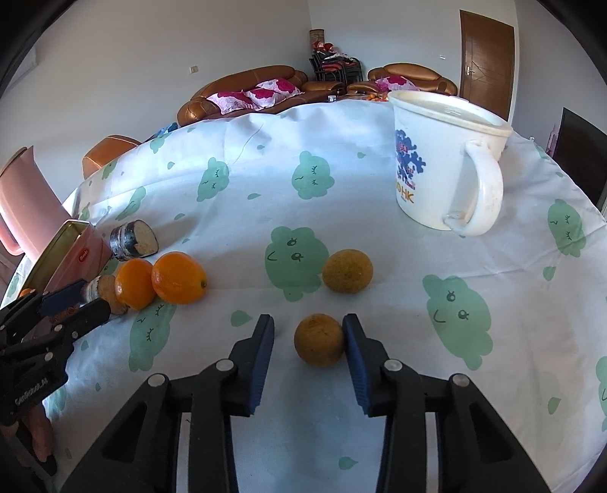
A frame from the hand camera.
Query: I need the width of the small round brown fruit at (348, 269).
Result: about 0.030 meters
Query: how far is the small round brown fruit at (348, 269) from the white printed mug at (450, 142) in real life
Result: about 0.102 meters
Query: Where along the depth axis is the small round brown fruit at (348, 269), counting from the camera?
Result: about 0.129 meters
